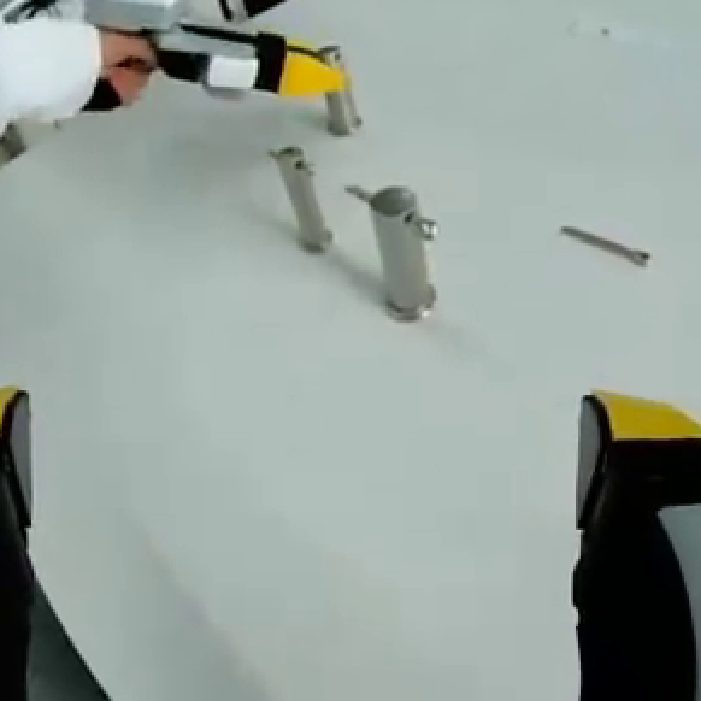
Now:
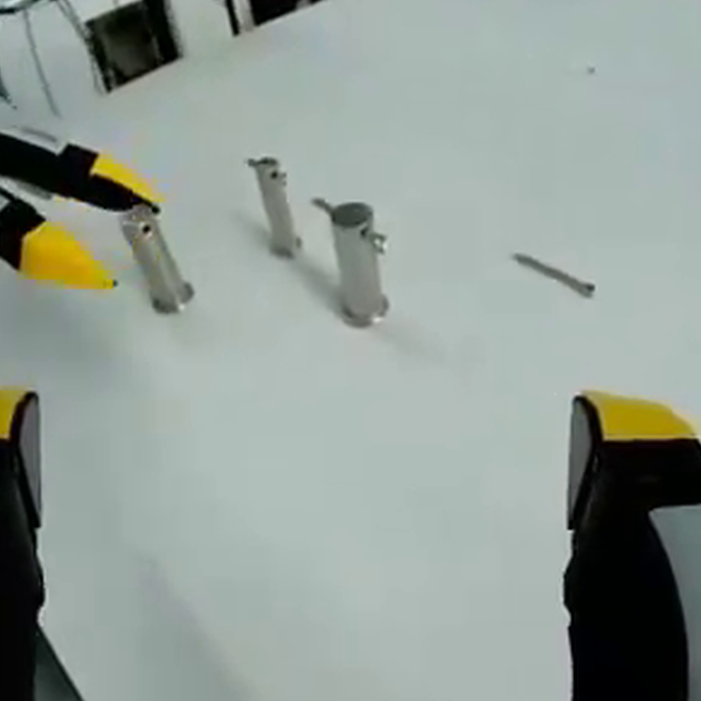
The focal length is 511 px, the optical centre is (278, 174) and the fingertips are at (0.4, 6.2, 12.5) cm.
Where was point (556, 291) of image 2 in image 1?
[609, 264]
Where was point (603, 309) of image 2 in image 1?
[659, 280]
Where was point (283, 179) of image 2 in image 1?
[308, 169]
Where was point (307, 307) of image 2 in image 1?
[346, 302]
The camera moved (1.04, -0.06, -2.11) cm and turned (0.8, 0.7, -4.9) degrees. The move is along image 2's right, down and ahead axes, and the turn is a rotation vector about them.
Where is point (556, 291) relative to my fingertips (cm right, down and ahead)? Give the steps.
Same point in image 1: (609, 264)
Lens distortion: too large to triangulate
Depth ≈ 23.6 cm
Right of the camera ≈ 14.6 cm
Down from the camera ≈ 6.2 cm
From the fingertips = (right, down, depth) − fingertips = (14.6, 6.2, 23.6) − (0.4, 6.2, 12.5) = (14.2, 0.0, 11.1) cm
Between the fingers? no
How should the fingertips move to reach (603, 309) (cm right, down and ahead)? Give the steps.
Same point in image 1: (659, 280)
Lens distortion: too large to triangulate
Depth ≈ 21.7 cm
Right of the camera ≈ 16.6 cm
Down from the camera ≈ 6.9 cm
From the fingertips = (right, down, depth) − fingertips = (16.6, 6.9, 21.7) − (0.4, 6.2, 12.5) = (16.2, 0.7, 9.2) cm
Between the fingers? no
